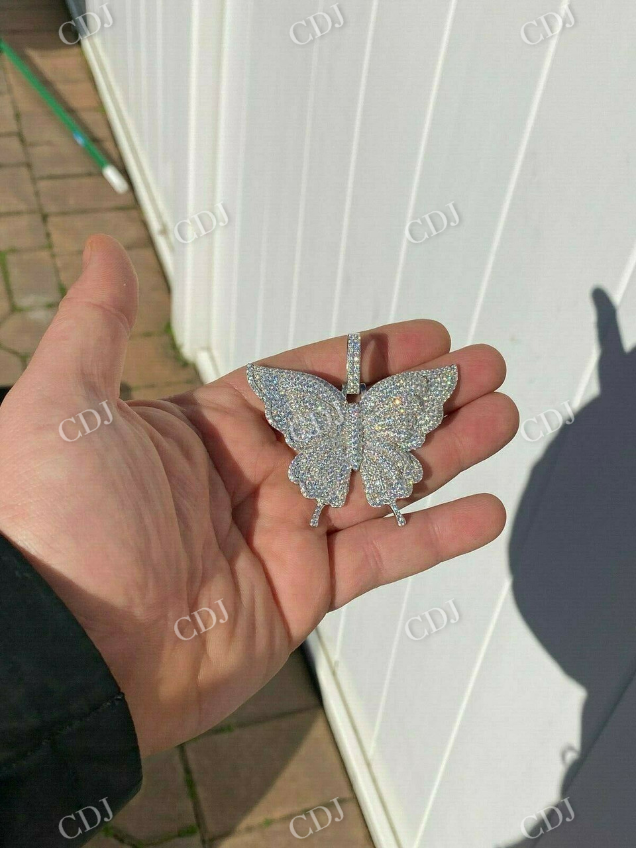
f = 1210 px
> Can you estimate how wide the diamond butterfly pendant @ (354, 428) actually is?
4.7 centimetres
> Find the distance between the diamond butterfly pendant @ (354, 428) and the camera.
33.5 centimetres
